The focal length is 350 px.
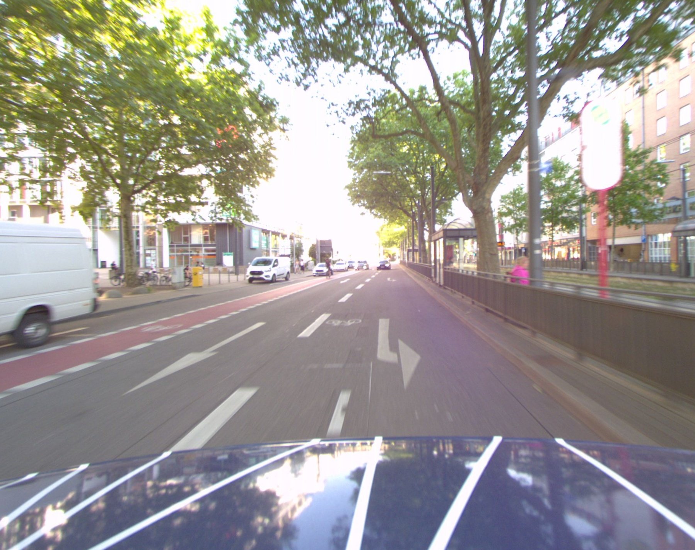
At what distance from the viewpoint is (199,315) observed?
1225cm

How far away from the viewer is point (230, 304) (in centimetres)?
1513

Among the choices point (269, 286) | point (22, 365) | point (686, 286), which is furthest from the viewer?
point (269, 286)

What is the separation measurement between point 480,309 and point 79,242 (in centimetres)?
997

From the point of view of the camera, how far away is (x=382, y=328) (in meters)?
8.62

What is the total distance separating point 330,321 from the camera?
9.77 metres

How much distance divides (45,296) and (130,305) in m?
7.71

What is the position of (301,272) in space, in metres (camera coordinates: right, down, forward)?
(-5.18, -0.37, 42.63)

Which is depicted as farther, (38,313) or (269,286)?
(269,286)

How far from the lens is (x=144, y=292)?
19.6 meters

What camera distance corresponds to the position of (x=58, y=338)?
9502 millimetres

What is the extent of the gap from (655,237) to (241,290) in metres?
42.6

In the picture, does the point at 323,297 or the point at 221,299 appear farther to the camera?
the point at 221,299

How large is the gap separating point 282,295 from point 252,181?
877 cm

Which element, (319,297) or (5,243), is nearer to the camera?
(5,243)

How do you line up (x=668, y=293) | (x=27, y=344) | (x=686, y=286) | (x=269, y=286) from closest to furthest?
(x=27, y=344), (x=668, y=293), (x=686, y=286), (x=269, y=286)

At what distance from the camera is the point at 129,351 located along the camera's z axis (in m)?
7.60

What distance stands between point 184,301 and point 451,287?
12336 mm

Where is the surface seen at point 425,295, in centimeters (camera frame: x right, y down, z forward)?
(343, 88, 1499)

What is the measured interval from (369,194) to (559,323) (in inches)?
1049

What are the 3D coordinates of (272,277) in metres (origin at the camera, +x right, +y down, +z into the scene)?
(-5.40, 0.13, 26.87)

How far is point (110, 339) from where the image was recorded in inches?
355

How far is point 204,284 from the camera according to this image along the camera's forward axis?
27231mm
